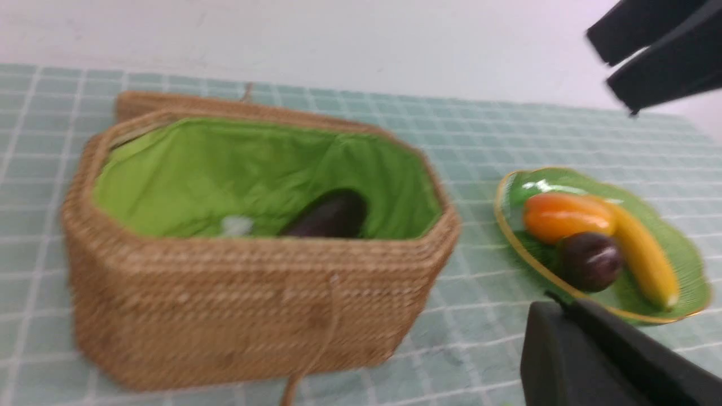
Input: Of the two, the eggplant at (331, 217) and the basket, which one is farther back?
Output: eggplant
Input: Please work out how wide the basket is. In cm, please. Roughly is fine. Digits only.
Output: 23
